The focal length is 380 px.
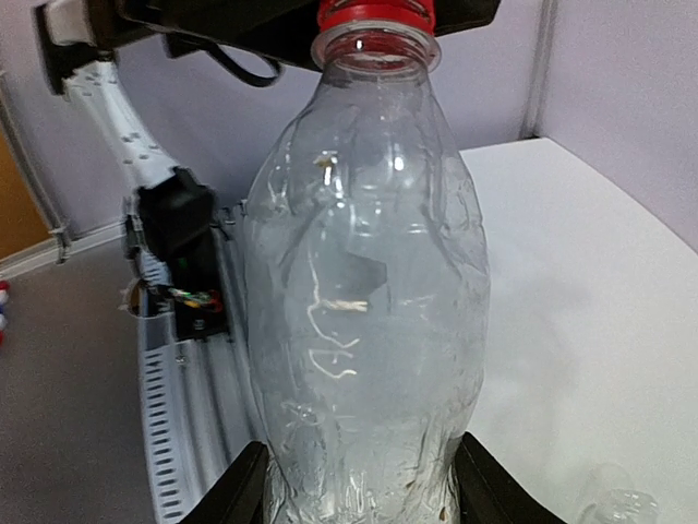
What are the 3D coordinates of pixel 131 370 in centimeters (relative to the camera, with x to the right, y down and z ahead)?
(-25.2, 13.0, 39.1)

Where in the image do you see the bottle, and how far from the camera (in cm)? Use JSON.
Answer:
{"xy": [365, 295], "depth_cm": 7.0}

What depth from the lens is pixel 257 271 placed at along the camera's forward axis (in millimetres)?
78

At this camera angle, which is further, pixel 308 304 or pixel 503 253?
pixel 503 253

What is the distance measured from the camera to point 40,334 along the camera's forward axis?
1.425 ft

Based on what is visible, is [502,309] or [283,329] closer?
[283,329]

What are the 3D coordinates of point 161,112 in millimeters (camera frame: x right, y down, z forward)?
(-288, -241, 527)

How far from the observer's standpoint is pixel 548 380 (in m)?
0.346

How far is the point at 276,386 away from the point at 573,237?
0.571 metres

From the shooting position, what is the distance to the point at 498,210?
0.559 meters

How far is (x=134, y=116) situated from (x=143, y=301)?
0.819 ft

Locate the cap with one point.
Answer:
[376,13]

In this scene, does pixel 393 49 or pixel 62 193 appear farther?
pixel 62 193

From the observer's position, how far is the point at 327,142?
76 millimetres

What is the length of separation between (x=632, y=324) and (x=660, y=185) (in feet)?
1.202

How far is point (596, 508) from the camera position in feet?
0.779

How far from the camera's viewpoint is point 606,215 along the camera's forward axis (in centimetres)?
53.4

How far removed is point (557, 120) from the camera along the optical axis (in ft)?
2.394

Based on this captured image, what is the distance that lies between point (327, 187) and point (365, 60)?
0.109ft
